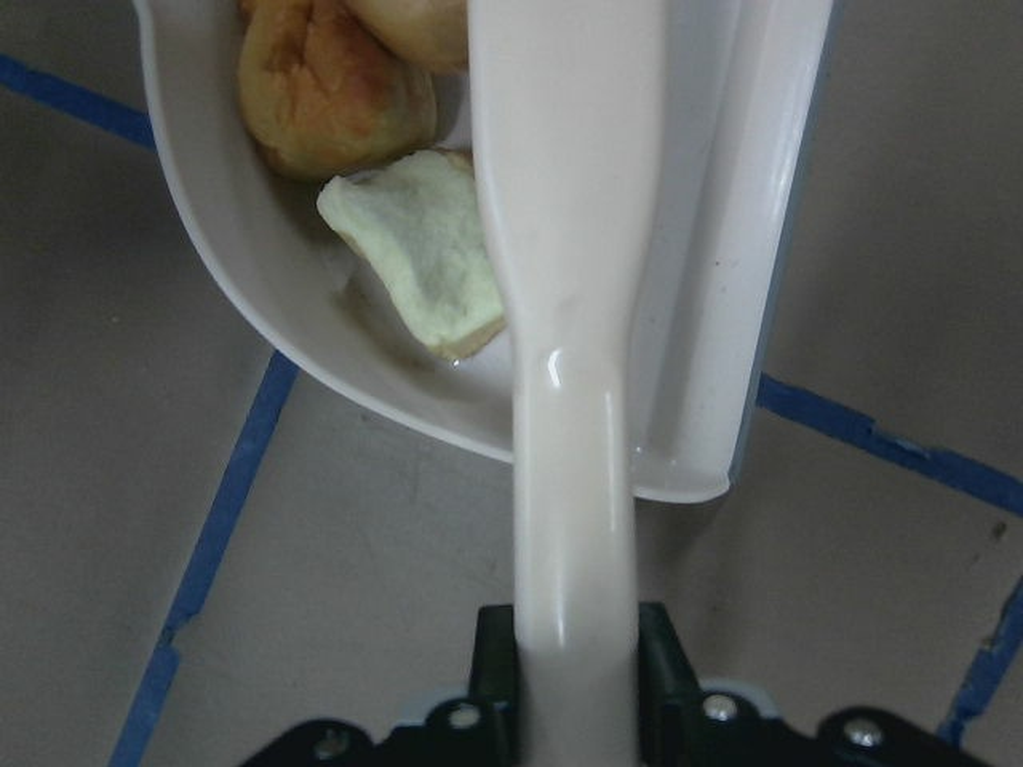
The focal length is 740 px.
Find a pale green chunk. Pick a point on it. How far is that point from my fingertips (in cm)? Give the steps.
Where the fingertips would meet: pixel (569, 651), depth ≈ 16.0 cm
Pale green chunk: pixel (424, 264), depth ≈ 21.4 cm
Ahead = object depth - fingertip depth = 21.4 - 16.0 = 5.4 cm
Right of the fingertips ≈ -3.8 cm
Down from the fingertips ≈ -9.2 cm
Distance = √(ahead² + right² + down²) = √(5.4² + (-3.8)² + (-9.2)²) = 11.3 cm
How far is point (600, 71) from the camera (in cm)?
14.4
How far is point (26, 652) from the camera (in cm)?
27.1
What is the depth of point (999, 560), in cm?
23.4
